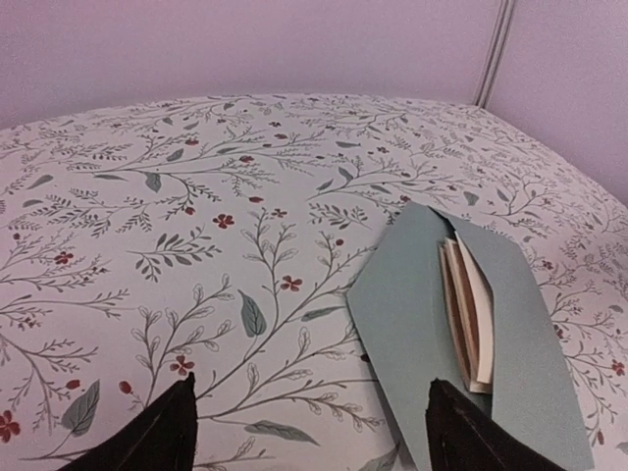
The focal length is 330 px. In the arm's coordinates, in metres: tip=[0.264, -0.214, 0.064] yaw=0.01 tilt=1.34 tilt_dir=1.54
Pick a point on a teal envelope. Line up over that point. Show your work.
Teal envelope: at (395, 294)
Where the gripper would land: (292, 448)
Error right in the image ≈ 0.063 m
Error up in the image ≈ 0.097 m
Image right, in the arm's axes = (cos(yaw), sin(yaw)) = (cos(0.01), sin(0.01)) = (1.000, 0.010)
Image up, in the arm's axes = (-sin(yaw), cos(yaw)) = (-0.010, 1.000)
Move = error right × image right + error up × image up = 0.063 × (1.000, 0.010) + 0.097 × (-0.010, 1.000) = (0.062, 0.098) m
Target = tip + move = (0.264, -0.214) + (0.062, 0.098) = (0.326, -0.116) m
Distance to move = √(0.062² + 0.098²) = 0.116 m
Already lined up (within 0.02 m)? 0.116 ≥ 0.02, so no
